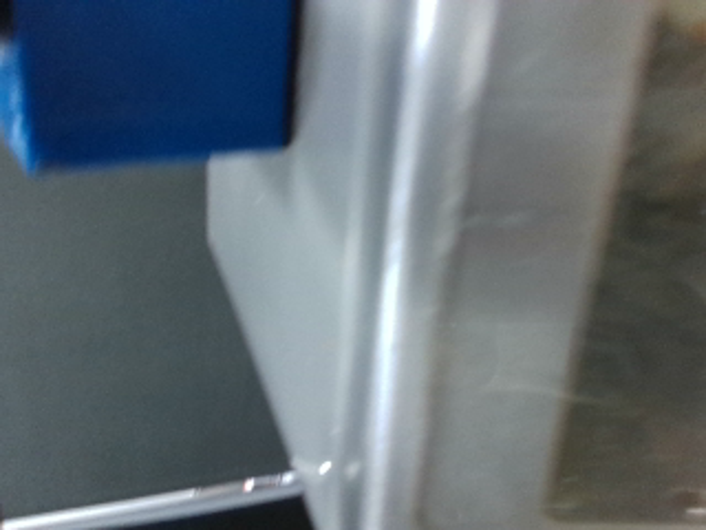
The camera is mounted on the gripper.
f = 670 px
Question: Which lies at a shorter distance from the camera: pixel <654, 82> or pixel <296, 389>?
Answer: pixel <654, 82>

Question: What distance separates pixel <486, 78> from the camera, in cm?
Answer: approximately 6.9 cm

Question: Tell me the distance between the camera and pixel <479, 297>. Answer in cm.
Answer: approximately 7.8 cm

Question: Nearer to camera: pixel <543, 202>, or pixel <135, 403>?
Answer: pixel <543, 202>

Question: Distance of pixel <318, 367> from the lens, in cm?
Answer: approximately 10.7 cm

Question: Tell me how far it is between pixel <479, 297> and pixel <135, 403>. Answer in cm.
Answer: approximately 55.5 cm

